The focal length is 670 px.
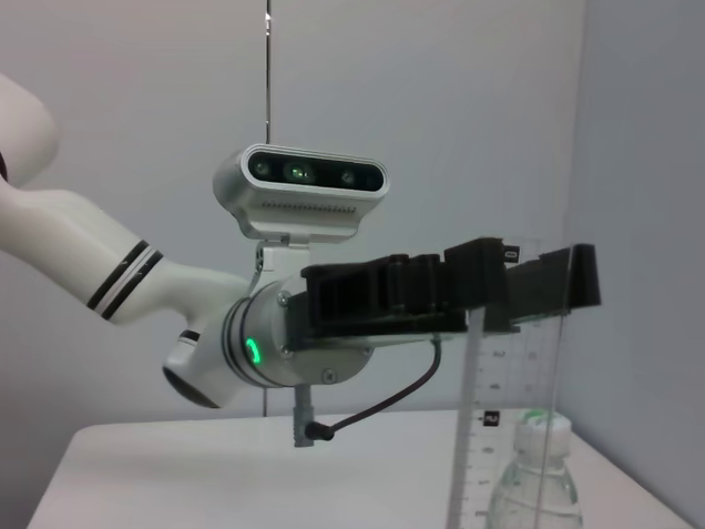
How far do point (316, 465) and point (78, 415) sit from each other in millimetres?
299

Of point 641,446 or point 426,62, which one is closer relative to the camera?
point 641,446

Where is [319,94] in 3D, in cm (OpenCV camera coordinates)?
(-3.8, -19.9, 79.2)

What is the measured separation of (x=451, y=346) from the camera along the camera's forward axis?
0.886 metres

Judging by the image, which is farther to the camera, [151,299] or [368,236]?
[368,236]

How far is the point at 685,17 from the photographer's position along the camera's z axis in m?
0.650

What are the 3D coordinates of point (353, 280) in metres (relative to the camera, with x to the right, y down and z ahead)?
(0.000, 0.004, 0.176)

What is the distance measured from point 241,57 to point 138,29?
4.39 inches

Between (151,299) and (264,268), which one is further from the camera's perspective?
(151,299)

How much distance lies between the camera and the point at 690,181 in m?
0.644

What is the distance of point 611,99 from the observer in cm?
77.7

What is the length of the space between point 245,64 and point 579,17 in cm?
41.4

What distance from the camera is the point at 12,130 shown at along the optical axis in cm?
46.4

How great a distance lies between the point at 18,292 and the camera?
76.3 cm

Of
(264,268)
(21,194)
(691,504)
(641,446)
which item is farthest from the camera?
(641,446)

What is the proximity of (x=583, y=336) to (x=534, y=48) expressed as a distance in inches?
14.25

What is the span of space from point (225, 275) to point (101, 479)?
0.313 metres

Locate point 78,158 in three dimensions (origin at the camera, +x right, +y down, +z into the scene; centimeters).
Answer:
(-30.2, -11.7, 74.9)

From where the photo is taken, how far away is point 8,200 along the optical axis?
0.442 m

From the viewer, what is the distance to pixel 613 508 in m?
0.658

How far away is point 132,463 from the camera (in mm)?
706

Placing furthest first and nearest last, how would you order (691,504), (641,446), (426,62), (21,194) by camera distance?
(426,62)
(641,446)
(691,504)
(21,194)

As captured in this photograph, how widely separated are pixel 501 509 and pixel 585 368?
48.3 cm
